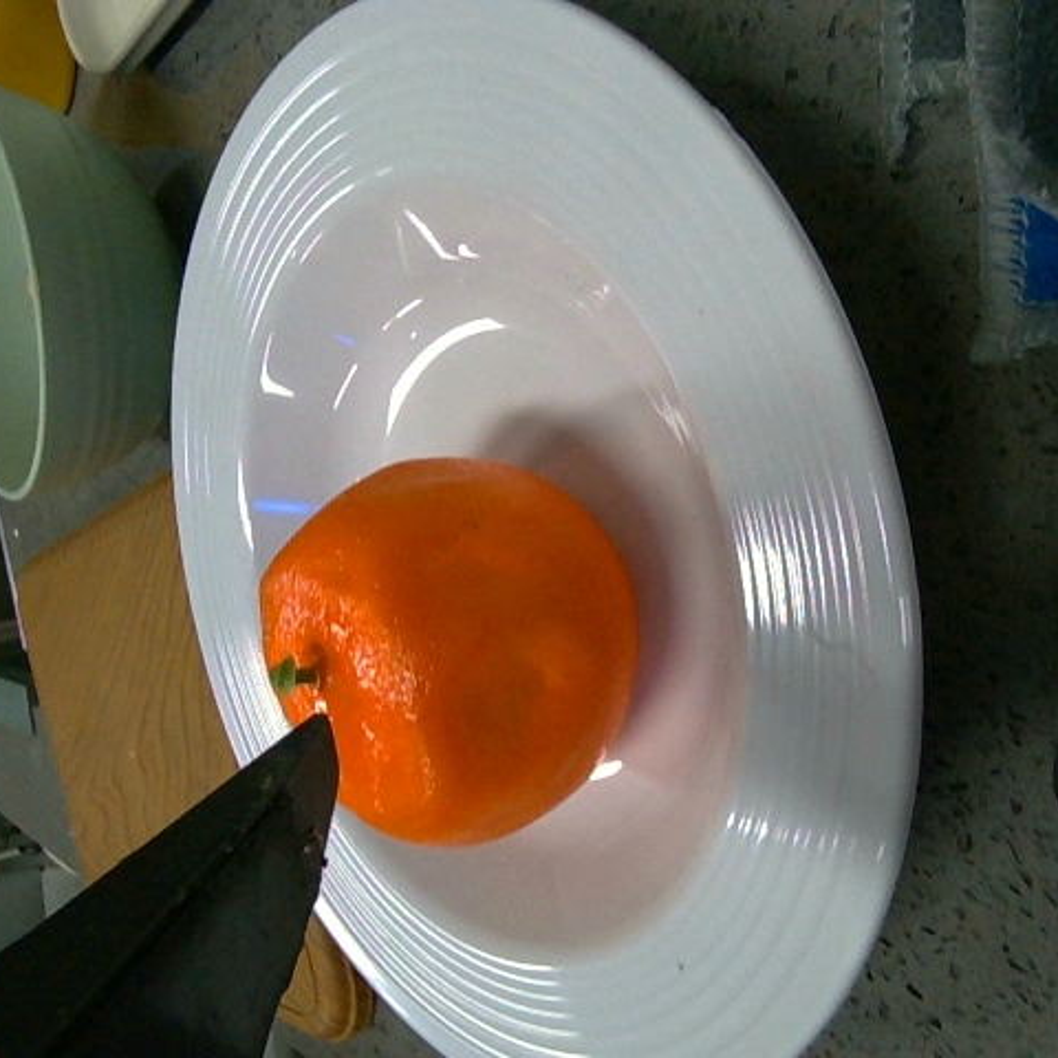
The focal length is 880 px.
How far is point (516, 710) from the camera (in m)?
0.146
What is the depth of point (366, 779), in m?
0.146
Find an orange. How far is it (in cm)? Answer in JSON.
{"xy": [450, 607], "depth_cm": 14.2}
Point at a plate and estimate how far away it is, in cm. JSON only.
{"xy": [483, 236], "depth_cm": 17.0}
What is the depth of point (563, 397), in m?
0.180
